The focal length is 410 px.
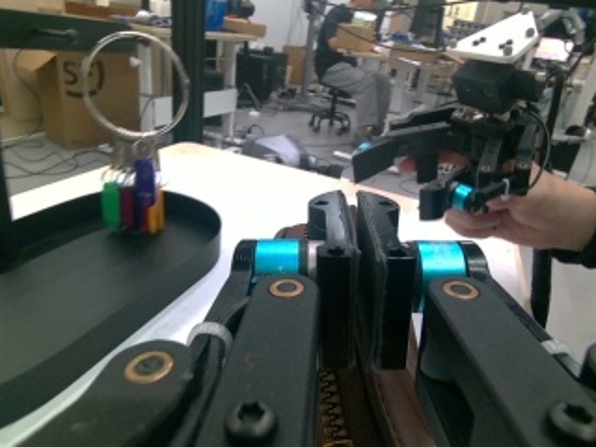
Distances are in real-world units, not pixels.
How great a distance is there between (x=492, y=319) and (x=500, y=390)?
1.6 cm

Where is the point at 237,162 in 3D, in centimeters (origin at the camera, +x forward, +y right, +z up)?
(64.8, -9.6, 9.6)

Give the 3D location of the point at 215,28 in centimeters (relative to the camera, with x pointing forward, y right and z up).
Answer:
(249.7, -50.7, 119.6)

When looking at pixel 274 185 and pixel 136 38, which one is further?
pixel 274 185

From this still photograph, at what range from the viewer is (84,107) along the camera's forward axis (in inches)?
91.81

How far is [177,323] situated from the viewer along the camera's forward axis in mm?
305

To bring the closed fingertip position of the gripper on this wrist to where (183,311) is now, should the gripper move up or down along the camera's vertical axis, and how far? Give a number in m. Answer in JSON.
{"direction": "down", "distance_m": 0.061}

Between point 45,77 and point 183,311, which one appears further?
point 45,77

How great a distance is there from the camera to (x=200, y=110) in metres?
1.397

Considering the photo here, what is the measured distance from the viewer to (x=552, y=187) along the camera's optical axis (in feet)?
1.006

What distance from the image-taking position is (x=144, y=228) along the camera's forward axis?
1.323 feet

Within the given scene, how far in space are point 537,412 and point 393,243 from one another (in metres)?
0.046

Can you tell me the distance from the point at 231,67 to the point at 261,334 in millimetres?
2883

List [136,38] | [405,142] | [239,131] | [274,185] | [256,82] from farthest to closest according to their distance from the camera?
[256,82] > [239,131] > [274,185] > [136,38] > [405,142]

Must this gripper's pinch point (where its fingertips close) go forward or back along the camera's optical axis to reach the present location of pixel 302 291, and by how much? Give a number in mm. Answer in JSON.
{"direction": "back", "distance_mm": 40}

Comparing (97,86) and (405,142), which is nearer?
(405,142)

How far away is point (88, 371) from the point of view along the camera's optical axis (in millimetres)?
257

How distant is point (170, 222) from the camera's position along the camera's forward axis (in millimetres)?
438

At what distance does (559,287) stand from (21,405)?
1946 millimetres

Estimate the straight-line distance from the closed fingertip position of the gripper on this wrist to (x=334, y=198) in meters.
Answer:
0.015

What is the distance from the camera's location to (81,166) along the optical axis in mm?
2172

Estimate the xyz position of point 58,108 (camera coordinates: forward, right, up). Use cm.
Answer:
(230.1, -133.5, 64.0)

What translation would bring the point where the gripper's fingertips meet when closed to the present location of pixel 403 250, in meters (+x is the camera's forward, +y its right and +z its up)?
(-0.029, 0.008, 0.002)

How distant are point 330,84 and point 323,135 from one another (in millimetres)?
403

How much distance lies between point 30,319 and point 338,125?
360.0cm

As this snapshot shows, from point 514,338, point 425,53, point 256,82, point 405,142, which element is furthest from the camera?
point 256,82

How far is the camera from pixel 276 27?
377.2 centimetres
